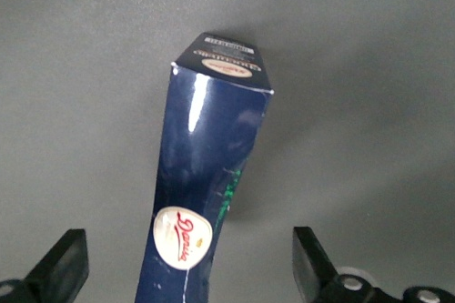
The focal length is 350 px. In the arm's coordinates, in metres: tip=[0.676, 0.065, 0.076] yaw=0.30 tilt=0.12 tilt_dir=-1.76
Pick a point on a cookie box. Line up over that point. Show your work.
Cookie box: pixel (192, 210)
Where the gripper would land: (186, 227)
Error right in the image ≈ 0.005 m
Error up in the image ≈ 0.023 m
Image right, in the arm's axes = (cos(yaw), sin(yaw)) = (cos(0.30), sin(0.30)) = (0.955, 0.296)
Image up, in the arm's axes = (-sin(yaw), cos(yaw)) = (-0.296, 0.955)
Move = error right × image right + error up × image up = 0.005 × (0.955, 0.296) + 0.023 × (-0.296, 0.955) = (-0.002, 0.023) m
New position = tip + move = (0.676, 0.065) + (-0.002, 0.023) = (0.674, 0.088) m
Length of the move = √((-0.002)² + 0.023²) = 0.023 m
Lined up already (within 0.02 m)? 0.023 ≥ 0.02, so no
